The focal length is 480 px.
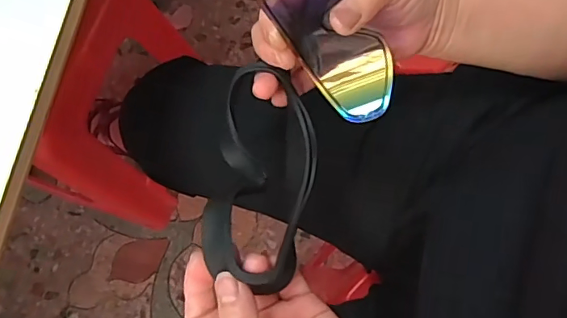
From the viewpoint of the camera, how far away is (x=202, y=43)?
107.8 centimetres

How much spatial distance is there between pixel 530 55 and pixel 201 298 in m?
0.279

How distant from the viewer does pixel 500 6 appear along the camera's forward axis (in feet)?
1.048

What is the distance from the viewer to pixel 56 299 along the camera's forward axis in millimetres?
976

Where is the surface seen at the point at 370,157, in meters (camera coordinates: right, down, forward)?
(0.074, -0.001, 0.407)

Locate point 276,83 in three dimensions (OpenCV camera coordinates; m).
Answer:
(-0.004, -0.047, 0.299)

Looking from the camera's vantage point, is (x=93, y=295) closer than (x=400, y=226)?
No

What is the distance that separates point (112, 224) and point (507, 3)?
2.907ft

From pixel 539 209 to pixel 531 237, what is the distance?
16 mm

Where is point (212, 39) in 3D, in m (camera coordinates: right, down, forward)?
(-0.160, -0.269, 1.082)

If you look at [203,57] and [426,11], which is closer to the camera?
[426,11]

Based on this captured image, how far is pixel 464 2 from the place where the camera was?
31.7 cm

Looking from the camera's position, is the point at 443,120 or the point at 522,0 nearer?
the point at 522,0

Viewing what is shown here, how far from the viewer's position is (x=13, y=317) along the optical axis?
960 mm

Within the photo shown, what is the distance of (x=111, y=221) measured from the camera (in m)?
1.004

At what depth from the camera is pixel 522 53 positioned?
340 millimetres

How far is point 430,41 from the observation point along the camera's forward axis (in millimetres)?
331

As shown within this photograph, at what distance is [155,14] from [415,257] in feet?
1.782

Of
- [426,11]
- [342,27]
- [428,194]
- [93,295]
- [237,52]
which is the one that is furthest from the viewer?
[237,52]

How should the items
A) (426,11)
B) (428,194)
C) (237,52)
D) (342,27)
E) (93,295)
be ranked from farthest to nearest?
(237,52) → (93,295) → (428,194) → (426,11) → (342,27)

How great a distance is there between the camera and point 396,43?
325 mm

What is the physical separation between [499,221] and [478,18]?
0.136 m

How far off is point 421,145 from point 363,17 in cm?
16.6
